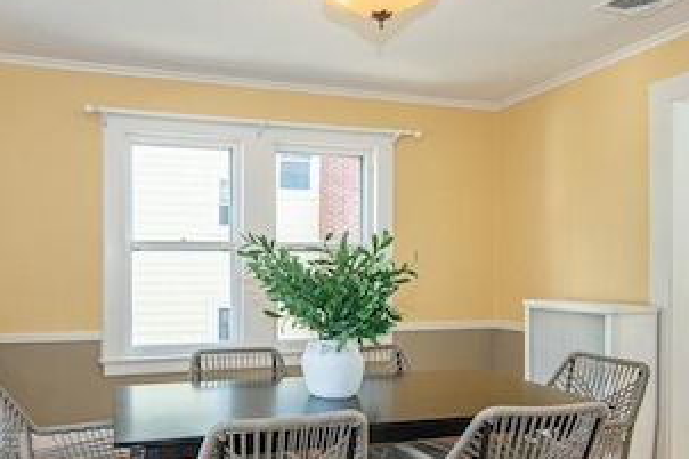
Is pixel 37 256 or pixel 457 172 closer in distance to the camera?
pixel 37 256

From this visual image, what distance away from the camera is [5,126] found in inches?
147

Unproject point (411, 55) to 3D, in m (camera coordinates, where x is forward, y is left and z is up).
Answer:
(3.99, -0.39, 1.05)

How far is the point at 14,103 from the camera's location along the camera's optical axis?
376 cm

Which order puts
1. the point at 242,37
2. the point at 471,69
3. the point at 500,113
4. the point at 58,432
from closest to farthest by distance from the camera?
1. the point at 58,432
2. the point at 242,37
3. the point at 471,69
4. the point at 500,113

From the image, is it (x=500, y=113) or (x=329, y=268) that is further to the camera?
(x=500, y=113)

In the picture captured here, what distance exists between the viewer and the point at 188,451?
5.72 feet

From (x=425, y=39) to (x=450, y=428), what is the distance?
2.40 meters

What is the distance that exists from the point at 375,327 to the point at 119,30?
7.40 feet

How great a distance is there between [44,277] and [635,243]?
3606 mm

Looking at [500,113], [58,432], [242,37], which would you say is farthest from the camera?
[500,113]

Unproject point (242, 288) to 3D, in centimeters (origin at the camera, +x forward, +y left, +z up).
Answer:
(427, 72, -42)

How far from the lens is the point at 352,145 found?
4.65 m

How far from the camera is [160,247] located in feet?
13.5

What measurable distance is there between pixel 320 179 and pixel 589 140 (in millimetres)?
1804

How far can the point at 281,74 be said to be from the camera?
168 inches

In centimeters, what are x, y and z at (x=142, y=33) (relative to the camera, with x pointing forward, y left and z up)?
(347, 113, 108)

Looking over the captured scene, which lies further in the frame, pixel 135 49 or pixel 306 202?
pixel 306 202

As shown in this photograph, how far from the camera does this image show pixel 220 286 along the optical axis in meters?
4.26

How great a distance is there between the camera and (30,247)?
3.74m

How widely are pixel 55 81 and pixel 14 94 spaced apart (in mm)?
260

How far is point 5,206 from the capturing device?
370cm

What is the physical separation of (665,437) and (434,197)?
2208 mm
